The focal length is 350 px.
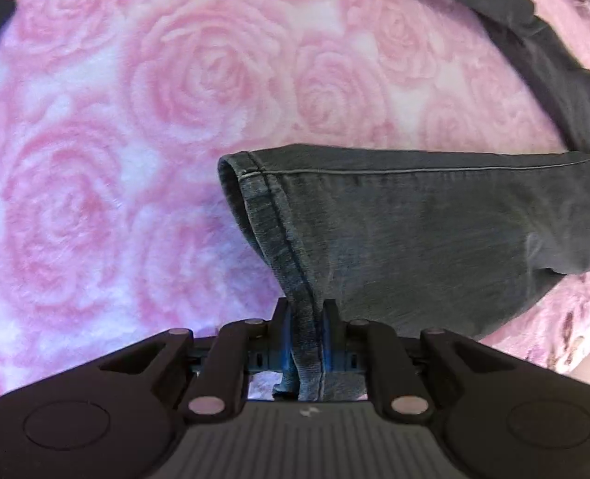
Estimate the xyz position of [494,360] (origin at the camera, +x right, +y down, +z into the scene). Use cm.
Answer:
(5.4, 3.4, 7.9)

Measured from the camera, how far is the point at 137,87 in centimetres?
23.0

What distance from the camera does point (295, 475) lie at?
48 millimetres

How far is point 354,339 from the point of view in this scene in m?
0.109

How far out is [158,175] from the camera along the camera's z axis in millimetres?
236

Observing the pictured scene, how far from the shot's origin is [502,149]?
381mm

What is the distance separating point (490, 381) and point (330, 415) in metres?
0.038

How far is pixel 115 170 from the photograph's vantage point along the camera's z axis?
0.226 meters

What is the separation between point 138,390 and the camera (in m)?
0.067

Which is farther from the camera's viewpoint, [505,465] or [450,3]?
[450,3]

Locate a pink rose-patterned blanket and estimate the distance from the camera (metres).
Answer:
[129,135], 0.229 metres

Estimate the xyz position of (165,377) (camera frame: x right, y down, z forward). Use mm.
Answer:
(-32, 34, 77)

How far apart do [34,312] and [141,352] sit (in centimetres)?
18.0

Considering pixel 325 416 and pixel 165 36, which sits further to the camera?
pixel 165 36

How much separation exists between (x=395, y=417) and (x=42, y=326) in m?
0.248

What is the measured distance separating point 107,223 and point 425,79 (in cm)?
34.1

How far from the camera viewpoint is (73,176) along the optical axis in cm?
21.3

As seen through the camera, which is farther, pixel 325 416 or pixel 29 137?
pixel 29 137
